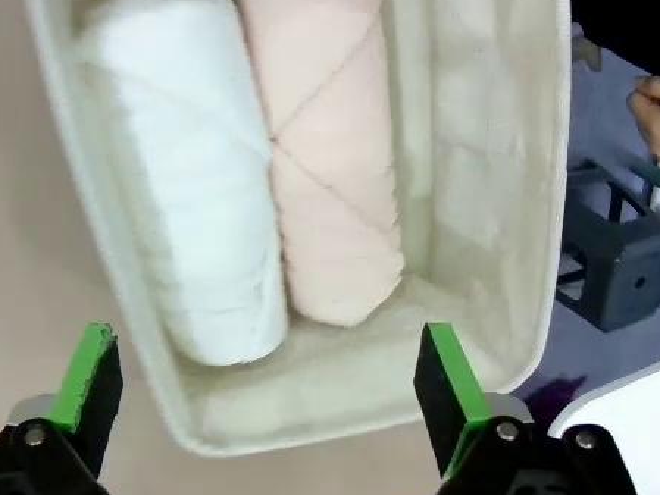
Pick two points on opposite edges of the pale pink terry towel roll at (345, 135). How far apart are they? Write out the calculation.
Actual size ~ 6.5 cm
Opposite edges: (273, 143), (392, 131)
Size in pixels = sqrt((392 - 273)**2 + (143 - 131)**2) = 120 px
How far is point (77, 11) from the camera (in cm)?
20.1
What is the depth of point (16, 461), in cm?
8.6
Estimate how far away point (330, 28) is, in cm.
23.8
